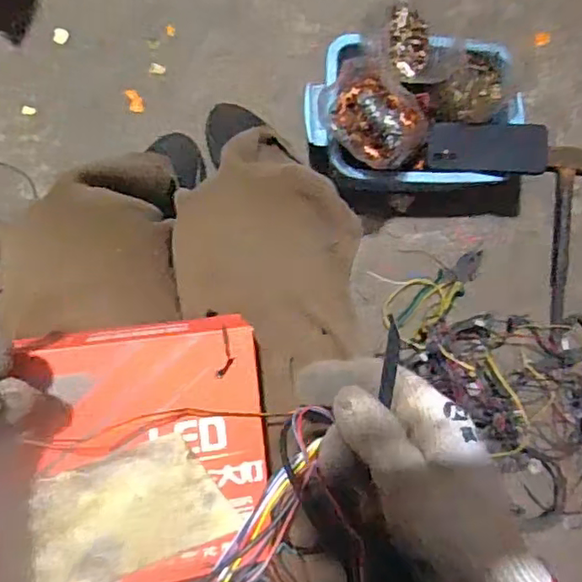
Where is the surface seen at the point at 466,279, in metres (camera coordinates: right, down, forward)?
(0.277, -0.018, 0.905)

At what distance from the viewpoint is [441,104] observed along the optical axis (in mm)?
770

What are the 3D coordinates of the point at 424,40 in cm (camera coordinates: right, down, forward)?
(17.1, -31.9, 74.3)

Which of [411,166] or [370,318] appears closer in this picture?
[411,166]

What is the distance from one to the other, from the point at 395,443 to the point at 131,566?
188 millimetres

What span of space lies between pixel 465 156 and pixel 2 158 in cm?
65.2

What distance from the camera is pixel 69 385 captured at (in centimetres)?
34.3

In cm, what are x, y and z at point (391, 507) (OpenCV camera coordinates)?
(4.9, 10.5, 28.0)

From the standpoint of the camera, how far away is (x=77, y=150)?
891mm

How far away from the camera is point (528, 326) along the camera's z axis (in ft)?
2.937

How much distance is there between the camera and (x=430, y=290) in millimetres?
893

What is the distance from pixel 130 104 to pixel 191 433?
66.9cm

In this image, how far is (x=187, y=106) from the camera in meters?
0.896

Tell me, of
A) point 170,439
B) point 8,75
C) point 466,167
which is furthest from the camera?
point 8,75

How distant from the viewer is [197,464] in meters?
0.359

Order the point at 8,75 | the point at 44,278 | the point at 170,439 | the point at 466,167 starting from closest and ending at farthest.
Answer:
the point at 170,439, the point at 44,278, the point at 466,167, the point at 8,75

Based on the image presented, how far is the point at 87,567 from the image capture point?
1.163 ft

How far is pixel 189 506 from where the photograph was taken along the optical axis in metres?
0.357

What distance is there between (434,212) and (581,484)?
19.54 inches

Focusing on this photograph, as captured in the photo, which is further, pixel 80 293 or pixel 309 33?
pixel 309 33

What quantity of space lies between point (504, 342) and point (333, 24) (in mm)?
557

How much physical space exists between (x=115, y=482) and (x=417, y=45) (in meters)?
0.636

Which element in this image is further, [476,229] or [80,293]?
[476,229]
